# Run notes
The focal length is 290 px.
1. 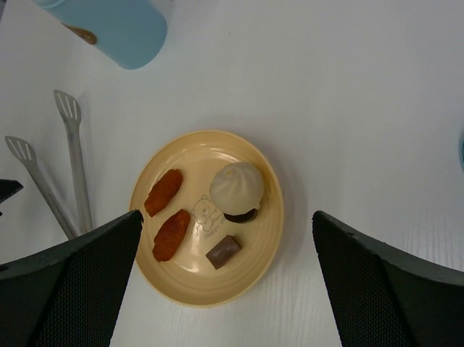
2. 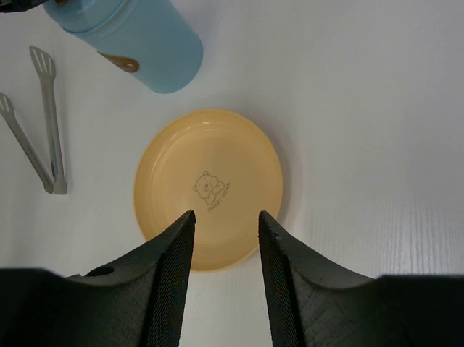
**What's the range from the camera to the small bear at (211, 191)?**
14.2 in

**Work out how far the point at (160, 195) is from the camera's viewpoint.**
15.1 in

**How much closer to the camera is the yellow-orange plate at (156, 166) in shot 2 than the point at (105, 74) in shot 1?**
3.3 in

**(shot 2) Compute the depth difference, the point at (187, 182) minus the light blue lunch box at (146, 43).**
2.4 in

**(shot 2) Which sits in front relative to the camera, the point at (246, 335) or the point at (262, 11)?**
The point at (246, 335)

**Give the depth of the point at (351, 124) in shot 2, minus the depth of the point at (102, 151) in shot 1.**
-4.6 in

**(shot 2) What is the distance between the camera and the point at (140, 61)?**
13.2 in

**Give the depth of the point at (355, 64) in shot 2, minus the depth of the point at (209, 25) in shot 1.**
-3.0 in

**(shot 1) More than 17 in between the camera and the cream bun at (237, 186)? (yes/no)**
No

